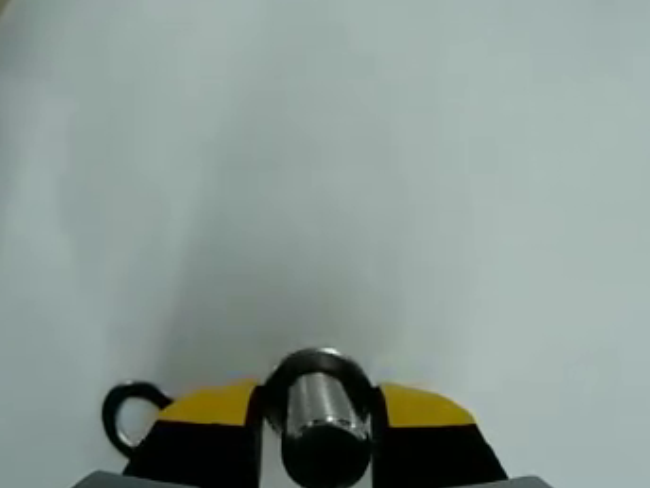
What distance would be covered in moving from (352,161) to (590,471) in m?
0.19

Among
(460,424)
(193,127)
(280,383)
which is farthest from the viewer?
(193,127)

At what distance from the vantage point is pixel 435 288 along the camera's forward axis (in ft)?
0.48

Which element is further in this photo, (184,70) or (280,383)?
(184,70)

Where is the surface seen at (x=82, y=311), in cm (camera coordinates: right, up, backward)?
(-9.5, -2.8, -13.7)

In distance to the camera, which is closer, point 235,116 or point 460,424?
point 460,424

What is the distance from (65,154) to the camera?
0.14m

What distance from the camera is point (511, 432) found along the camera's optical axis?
141mm

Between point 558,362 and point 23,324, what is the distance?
0.23 metres

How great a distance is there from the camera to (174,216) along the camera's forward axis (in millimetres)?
145

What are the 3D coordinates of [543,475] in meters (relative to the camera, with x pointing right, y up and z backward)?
(0.099, -0.105, -0.139)

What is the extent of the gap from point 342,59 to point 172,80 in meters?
0.07

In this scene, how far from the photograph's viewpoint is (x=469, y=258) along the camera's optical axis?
0.15 meters

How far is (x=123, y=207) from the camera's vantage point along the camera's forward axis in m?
0.14

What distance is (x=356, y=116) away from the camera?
0.15 metres

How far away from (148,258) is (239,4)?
12.2 centimetres

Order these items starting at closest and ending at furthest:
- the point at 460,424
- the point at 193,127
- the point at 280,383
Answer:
the point at 460,424, the point at 280,383, the point at 193,127

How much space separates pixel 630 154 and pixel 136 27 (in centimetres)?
25.9

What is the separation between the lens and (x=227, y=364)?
0.14m

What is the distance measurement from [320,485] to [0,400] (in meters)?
0.15

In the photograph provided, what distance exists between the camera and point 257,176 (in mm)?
149

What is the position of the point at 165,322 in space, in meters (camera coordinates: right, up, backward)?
(-0.059, -0.030, -0.139)

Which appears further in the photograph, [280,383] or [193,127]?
[193,127]
